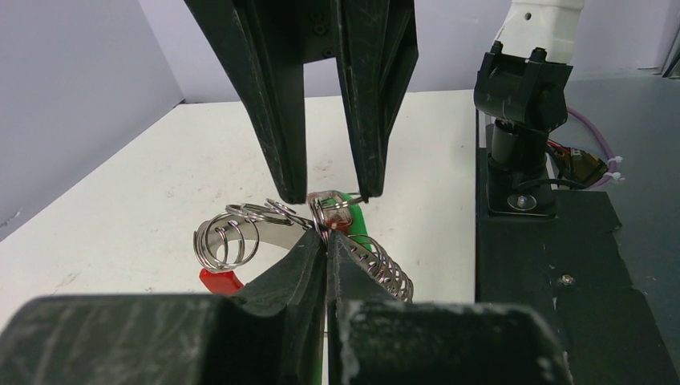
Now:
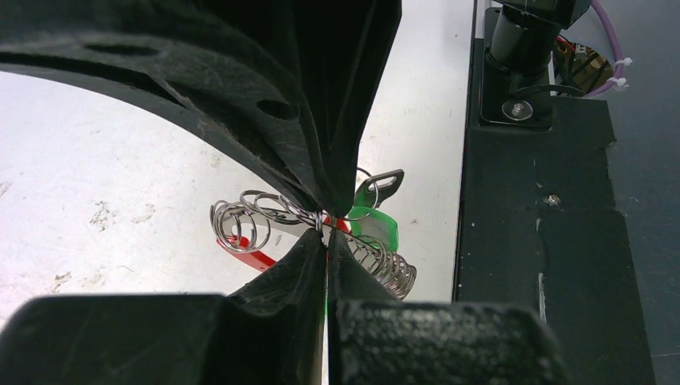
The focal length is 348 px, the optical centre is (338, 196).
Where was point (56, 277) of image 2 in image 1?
hidden
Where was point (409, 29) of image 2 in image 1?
[421, 143]
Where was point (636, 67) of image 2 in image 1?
[627, 163]
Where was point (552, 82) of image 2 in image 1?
[551, 178]
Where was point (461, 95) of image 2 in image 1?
[470, 192]
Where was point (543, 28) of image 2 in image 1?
[532, 134]
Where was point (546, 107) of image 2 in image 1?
[549, 198]
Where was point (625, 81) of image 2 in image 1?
[619, 175]
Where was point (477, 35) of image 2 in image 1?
[481, 145]
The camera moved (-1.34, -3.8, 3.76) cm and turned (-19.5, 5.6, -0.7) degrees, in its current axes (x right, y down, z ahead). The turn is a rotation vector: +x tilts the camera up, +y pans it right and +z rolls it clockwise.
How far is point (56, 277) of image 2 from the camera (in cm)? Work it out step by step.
Same point in image 1: hidden, so can't triangulate
Estimated depth ≈ 32.3 cm
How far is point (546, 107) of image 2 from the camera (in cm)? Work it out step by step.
Same point in image 1: (549, 198)
Lens distortion: small
Corrected for the turn = (549, 198) rotated by (19.5, -5.6, 0.7) degrees = (515, 81)
Parallax in x = 515 - 546 = -31 px
Pixels from centre = 515 - 338 = 177 px
Depth = (focal length * move right - pixels from centre * move ahead) / parallax = (348 * (-1.34) - 177 * 3.76) / (-31) = (-466.32 - 665.52) / (-31) = -1131.84 / (-31) = 36.5 cm
